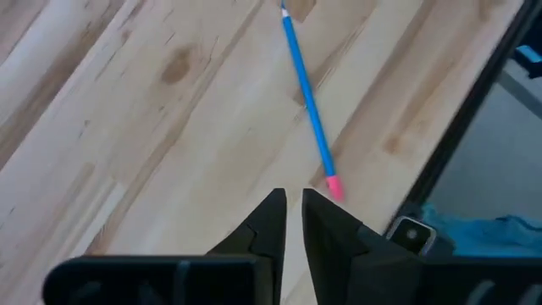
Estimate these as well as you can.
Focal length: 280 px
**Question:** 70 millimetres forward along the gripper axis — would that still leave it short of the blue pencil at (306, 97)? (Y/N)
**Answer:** Y

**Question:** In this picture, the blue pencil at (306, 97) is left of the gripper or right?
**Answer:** Right.

